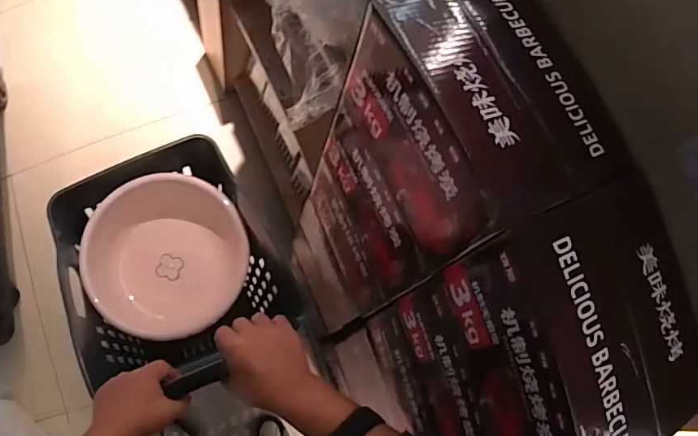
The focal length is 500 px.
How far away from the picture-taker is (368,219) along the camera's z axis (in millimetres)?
685

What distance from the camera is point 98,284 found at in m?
0.91

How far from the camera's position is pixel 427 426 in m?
0.69

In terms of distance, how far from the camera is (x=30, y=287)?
1.23 m

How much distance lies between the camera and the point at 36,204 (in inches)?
51.69

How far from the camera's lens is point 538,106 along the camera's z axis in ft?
1.49

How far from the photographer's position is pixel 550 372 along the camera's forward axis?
38.4 centimetres

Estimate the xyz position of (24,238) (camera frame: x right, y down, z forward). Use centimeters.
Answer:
(-96.4, 4.5, 127.2)

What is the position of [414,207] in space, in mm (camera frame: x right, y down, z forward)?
(71, -12, 538)

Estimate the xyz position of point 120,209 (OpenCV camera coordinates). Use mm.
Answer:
(-468, -23, 959)

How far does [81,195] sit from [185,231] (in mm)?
238

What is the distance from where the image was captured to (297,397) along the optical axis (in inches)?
18.35

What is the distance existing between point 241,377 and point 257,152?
104.6 centimetres

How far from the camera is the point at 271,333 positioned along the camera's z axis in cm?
53.2
